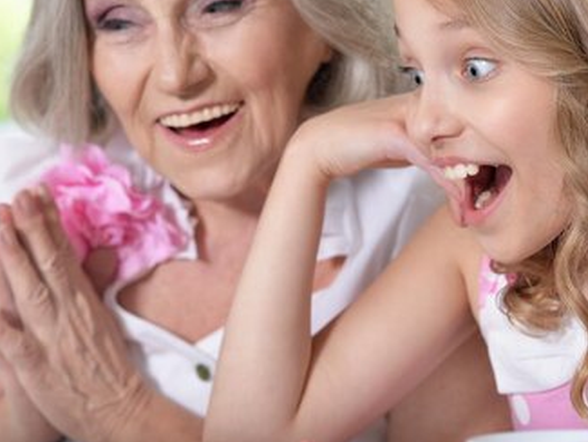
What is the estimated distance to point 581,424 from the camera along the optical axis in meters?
1.81

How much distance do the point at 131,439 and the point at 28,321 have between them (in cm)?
18

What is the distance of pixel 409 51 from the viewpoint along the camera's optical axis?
5.36 ft

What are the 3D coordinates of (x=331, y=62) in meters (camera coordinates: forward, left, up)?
(2.17, -0.05, 0.19)

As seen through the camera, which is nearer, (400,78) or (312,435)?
(312,435)

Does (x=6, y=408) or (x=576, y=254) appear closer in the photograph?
(x=576, y=254)

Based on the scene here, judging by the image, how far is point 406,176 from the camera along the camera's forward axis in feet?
7.14

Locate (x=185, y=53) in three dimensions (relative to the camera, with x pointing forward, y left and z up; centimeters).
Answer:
(203, 12, 19)

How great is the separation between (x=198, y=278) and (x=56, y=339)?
22 cm

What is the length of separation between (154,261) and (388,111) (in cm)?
48

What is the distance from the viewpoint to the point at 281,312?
183 centimetres

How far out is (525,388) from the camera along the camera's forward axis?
182 centimetres

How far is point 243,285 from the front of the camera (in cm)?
186

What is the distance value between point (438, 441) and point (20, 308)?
490 mm

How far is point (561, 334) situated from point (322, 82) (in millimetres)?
538

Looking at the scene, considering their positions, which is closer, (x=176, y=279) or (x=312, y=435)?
(x=312, y=435)

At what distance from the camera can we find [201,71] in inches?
80.2

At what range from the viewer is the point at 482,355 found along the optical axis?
2043 millimetres

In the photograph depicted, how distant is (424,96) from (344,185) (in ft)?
1.80

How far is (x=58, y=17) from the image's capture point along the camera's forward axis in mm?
2131

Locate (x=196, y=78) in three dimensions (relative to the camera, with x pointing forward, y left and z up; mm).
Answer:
(2030, 109, 158)
